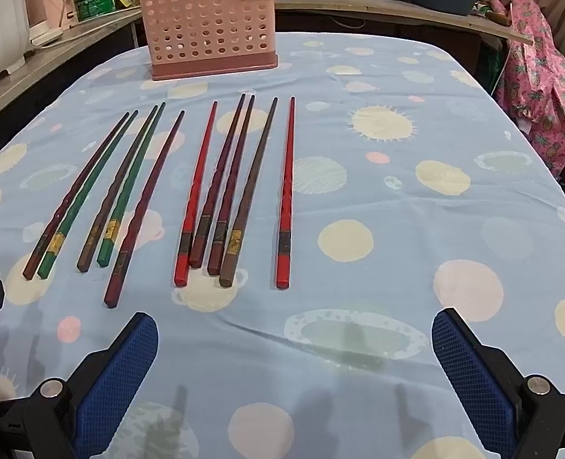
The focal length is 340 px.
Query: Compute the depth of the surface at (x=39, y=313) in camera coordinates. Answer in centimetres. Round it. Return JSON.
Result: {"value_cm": 18}
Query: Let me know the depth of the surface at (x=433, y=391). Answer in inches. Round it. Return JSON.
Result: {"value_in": 6}
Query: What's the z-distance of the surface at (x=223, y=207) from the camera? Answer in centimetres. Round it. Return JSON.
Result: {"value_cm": 23}
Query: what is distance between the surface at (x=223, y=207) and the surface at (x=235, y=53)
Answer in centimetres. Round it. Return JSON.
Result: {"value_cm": 29}
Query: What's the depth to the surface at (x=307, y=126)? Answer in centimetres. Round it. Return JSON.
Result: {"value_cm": 31}
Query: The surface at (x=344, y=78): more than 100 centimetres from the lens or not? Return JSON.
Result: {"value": false}
